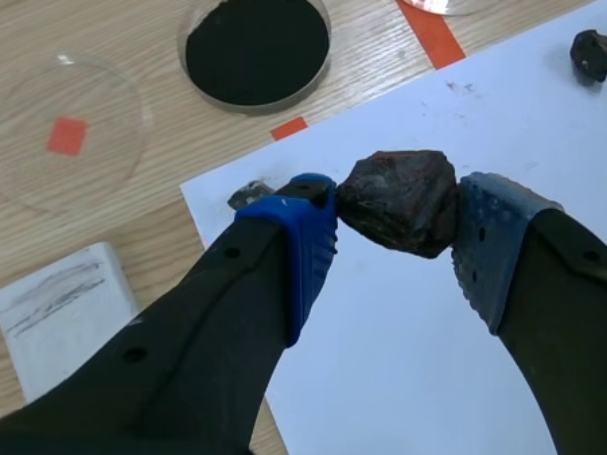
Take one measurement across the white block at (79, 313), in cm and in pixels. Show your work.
Real size ≈ 6.5 cm
Endpoints: (6, 349), (129, 290)
Size in the image = √((129 - 6)² + (349 - 290)²) = 136 px
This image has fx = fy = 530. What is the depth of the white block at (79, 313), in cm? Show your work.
Depth = focal length · real size / size in the image = 530 · 6.5 / 136 = 25.3 cm
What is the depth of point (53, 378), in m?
0.250
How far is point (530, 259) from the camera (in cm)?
10.7
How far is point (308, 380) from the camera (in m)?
0.259
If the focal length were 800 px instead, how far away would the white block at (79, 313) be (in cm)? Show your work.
Depth = focal length · real size / size in the image = 800 · 6.5 / 136 = 38.2 cm
